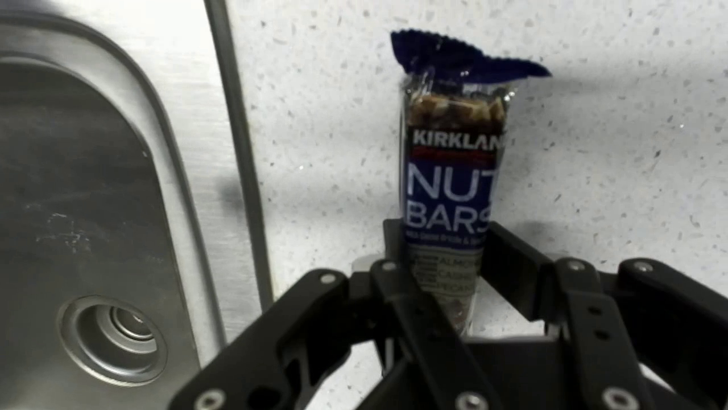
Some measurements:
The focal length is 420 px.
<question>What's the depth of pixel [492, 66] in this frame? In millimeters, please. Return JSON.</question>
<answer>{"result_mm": 122}</answer>
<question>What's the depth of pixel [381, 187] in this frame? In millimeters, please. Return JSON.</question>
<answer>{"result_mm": 182}</answer>
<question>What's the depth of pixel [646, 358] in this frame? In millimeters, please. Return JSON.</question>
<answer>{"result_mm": 118}</answer>
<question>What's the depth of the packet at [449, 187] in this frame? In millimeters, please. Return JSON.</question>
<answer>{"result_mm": 134}</answer>
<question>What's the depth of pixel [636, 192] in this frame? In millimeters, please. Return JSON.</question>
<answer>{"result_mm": 172}</answer>
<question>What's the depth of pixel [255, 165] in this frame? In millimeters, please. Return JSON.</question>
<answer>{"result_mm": 184}</answer>
